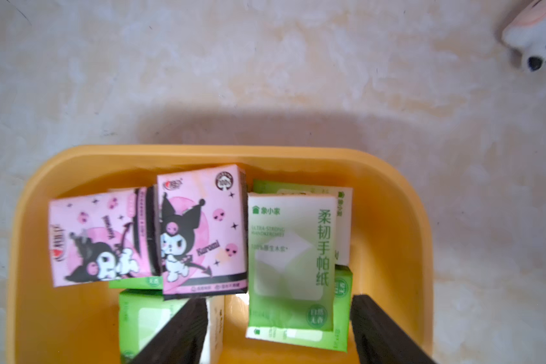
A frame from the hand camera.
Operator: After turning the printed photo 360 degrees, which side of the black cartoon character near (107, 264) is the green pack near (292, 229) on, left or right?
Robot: Right.
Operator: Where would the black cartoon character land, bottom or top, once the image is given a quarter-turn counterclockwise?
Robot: Bottom.
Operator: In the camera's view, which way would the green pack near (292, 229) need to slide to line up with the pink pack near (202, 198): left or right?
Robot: Left.
